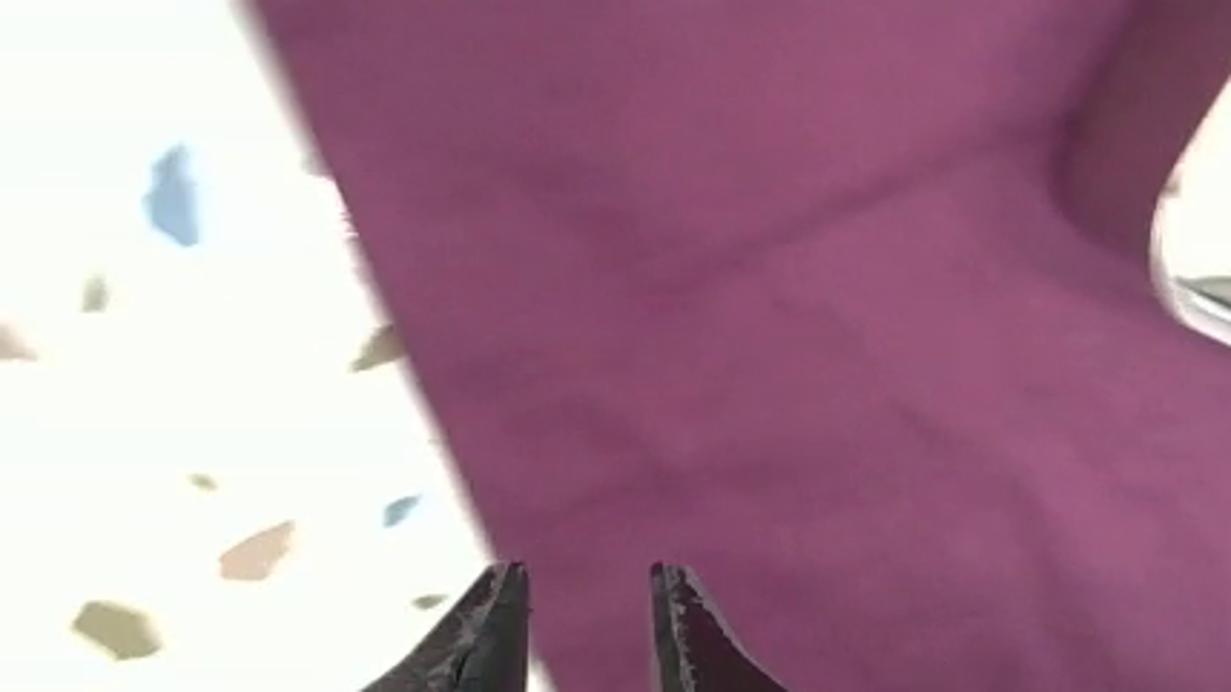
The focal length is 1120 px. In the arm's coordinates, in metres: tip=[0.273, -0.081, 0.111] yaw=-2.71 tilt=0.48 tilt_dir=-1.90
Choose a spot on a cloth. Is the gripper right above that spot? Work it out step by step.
Cloth: pixel (865, 124)
Going straight down, the gripper lands at: (441, 287)
Gap right in the image ~ 0.095 m
Gap up in the image ~ 0.027 m
Image right, in the arm's axes = (cos(yaw), sin(yaw)) = (cos(-2.71), sin(-2.71)) = (-0.908, -0.418)
Image up, in the arm's axes = (-sin(yaw), cos(yaw)) = (0.418, -0.908)
Move = gap right * image right + gap up * image up = 0.095 * (-0.908, -0.418) + 0.027 * (0.418, -0.908) = (-0.075, -0.064) m
New position = tip + move = (0.273, -0.081) + (-0.075, -0.064) = (0.198, -0.145) m
Length of the move = sqrt((-0.075)**2 + (-0.064)**2) = 0.099 m
Lined up (within 0.02 m)? 0.099 >= 0.02, so no
